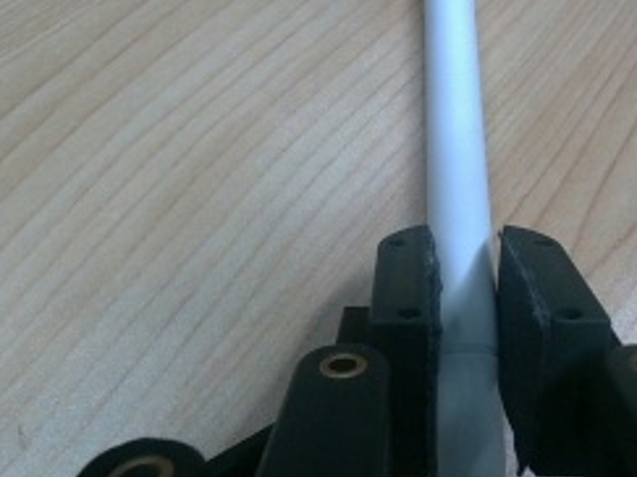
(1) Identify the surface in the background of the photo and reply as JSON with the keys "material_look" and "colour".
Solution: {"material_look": "wood grain", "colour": "light brown"}
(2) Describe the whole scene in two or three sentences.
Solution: A smooth, pale bluish-white rod runs from the top of the picture to the bottom, right of centre. Two black gripper fingers sit on either side of its lower part. Behind them is a light surface with diagonal wood grain.
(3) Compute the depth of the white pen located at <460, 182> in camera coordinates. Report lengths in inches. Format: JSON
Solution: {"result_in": 3.9}
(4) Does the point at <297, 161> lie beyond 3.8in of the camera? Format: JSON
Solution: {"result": true}
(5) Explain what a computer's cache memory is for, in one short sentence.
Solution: Cache memory keeps frequently used data close to the processor so that it can be reached quickly.
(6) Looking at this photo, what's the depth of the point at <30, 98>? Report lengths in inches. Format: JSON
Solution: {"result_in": 5.6}
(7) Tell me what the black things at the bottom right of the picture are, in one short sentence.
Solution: They are the fingers of a gripper.
